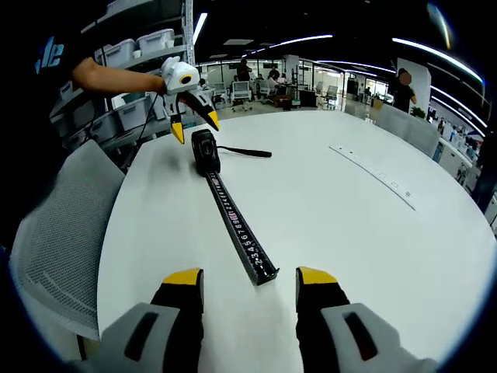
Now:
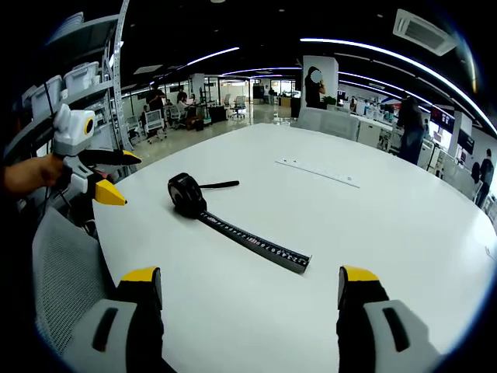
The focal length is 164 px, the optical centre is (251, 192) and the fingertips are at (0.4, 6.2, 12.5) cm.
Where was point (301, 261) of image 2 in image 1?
[263, 269]
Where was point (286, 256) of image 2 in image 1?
[251, 252]
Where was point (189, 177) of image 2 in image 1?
[208, 133]
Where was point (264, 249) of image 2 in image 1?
[235, 231]
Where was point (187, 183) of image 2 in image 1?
[201, 137]
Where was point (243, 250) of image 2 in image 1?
[219, 223]
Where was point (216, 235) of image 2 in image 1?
[209, 197]
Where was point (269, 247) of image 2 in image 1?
[243, 232]
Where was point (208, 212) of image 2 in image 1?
[218, 174]
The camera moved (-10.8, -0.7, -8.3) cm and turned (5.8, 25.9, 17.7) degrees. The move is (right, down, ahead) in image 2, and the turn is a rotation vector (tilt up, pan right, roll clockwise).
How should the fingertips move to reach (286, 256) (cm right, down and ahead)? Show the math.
In image 1: (251, 252)
Lens distortion: small
Corrected for the turn = (251, 252) rotated by (-5.8, -25.9, -17.7) degrees = (196, 287)
Parallax in x = 196 - 286 = -90 px
Pixels from centre = 196 - 251 = -55 px
Depth = (focal length * move right - pixels from centre * move ahead) / parallax = (164 * (-10.8) - (-55) * (-8.3)) / (-90) = (-1771.2 - 456.5) / (-90) = -2227.7 / (-90) = 24.8 cm
Right of the camera ≈ 5.7 cm
Down from the camera ≈ 10.4 cm
From the fingertips = (right, down, depth) - fingertips = (5.7, 10.4, 24.8) - (0.4, 6.2, 12.5) = (5.3, 4.2, 12.3) cm
If I closed now, would that point be between the fingertips? no
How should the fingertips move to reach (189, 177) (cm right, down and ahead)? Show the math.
In image 1: (208, 133)
Lens distortion: small
Corrected for the turn = (208, 133) rotated by (-5.8, -25.9, -17.7) degrees = (95, 170)
Parallax in x = 95 - 189 = -94 px
Pixels from centre = 95 - 251 = -156 px
Depth = (focal length * move right - pixels from centre * move ahead) / parallax = (164 * (-10.8) - (-156) * (-8.3)) / (-94) = (-1771.2 - 1294.8) / (-94) = -3066 / (-94) = 32.6 cm
Right of the camera ≈ -13.0 cm
Down from the camera ≈ -3.2 cm
From the fingertips = (right, down, depth) - fingertips = (-13.0, -3.2, 32.6) - (0.4, 6.2, 12.5) = (-13.4, -9.4, 20.1) cm
If I closed now, would that point be between the fingertips? no
